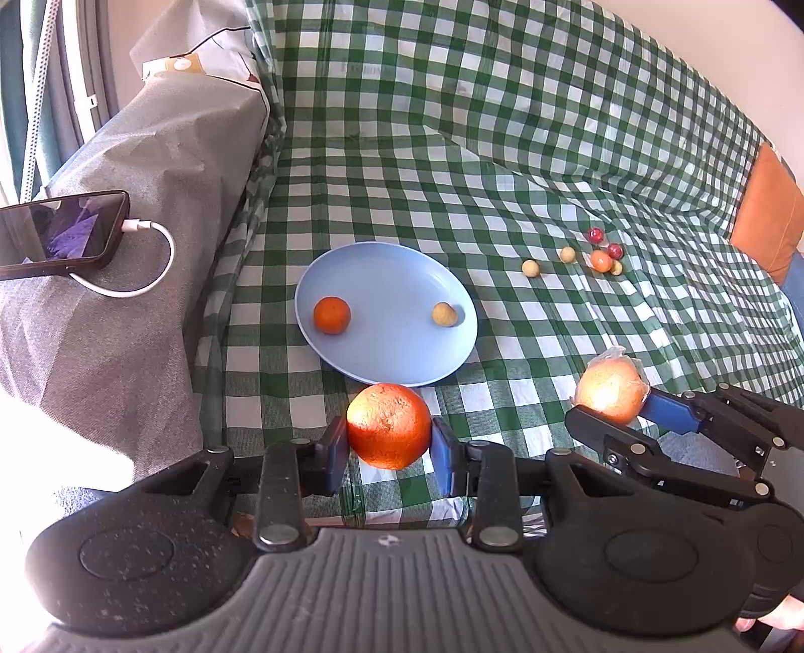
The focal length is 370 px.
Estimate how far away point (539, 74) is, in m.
0.570
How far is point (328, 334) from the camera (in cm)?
37.7
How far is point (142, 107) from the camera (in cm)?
30.9
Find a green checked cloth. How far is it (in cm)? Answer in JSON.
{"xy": [473, 134], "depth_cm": 64.8}
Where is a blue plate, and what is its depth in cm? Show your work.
Position in the image: (392, 287)
Endpoints: (295, 308), (476, 318)
Size in pixels = √((476 - 295)² + (318 - 308)²) = 181 px
Actual size ≈ 19.7 cm
Depth = focal length × actual size / size in pixels = 370 × 19.7 / 181 = 40.3 cm
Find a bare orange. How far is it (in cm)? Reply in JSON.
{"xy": [389, 418], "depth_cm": 13.9}
